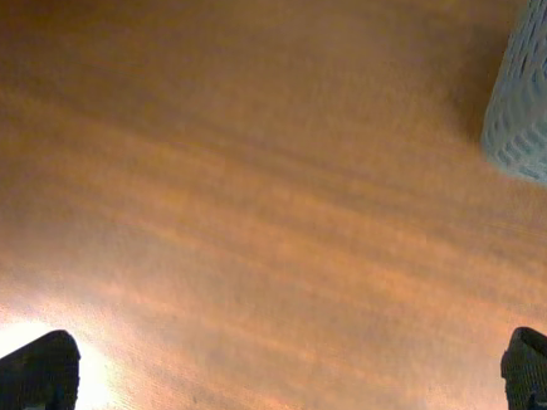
Q1. Need depth of the surface at (x=316, y=276) from the camera.
A1. 0.447 m

Q2. Need depth of the surface at (x=303, y=255) from the camera.
A2. 0.453 m

Q3. Need depth of the surface at (x=483, y=273) from the camera.
A3. 0.429 m

Q4. Need depth of the surface at (x=146, y=272) from the camera.
A4. 0.468 m

Q5. Need depth of the surface at (x=477, y=29) from the camera.
A5. 0.488 m

